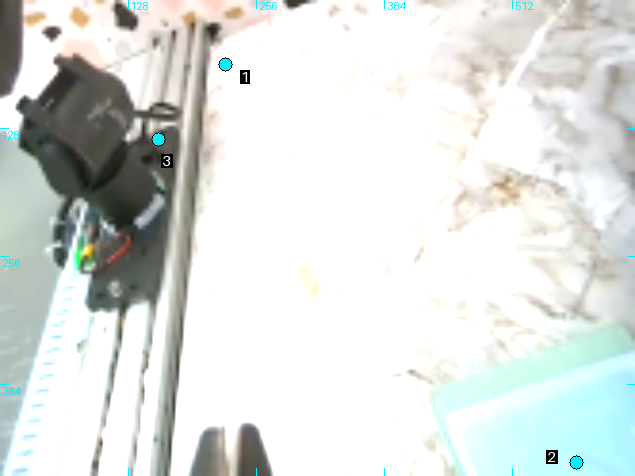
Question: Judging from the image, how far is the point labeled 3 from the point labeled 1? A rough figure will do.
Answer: Around 13 cm.

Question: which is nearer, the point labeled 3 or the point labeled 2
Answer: The point labeled 2.

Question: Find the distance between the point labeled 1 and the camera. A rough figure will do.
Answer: Around 58 cm.

